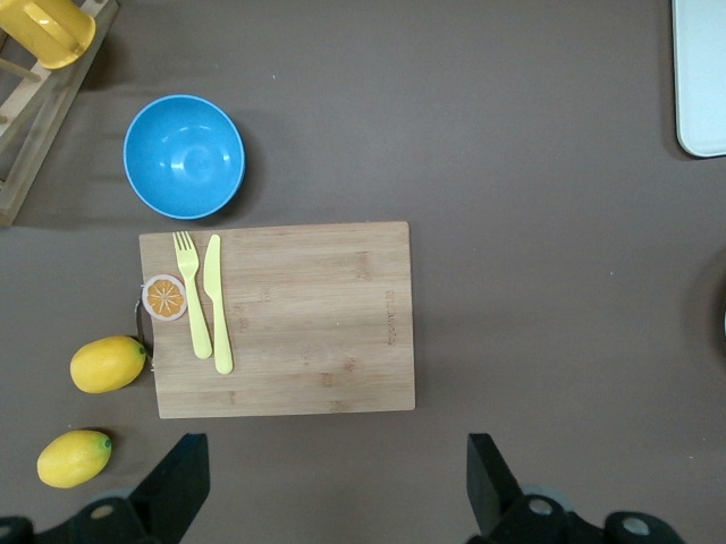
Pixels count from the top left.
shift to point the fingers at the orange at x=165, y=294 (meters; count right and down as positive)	-0.24, -0.01
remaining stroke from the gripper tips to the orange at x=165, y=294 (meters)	0.38
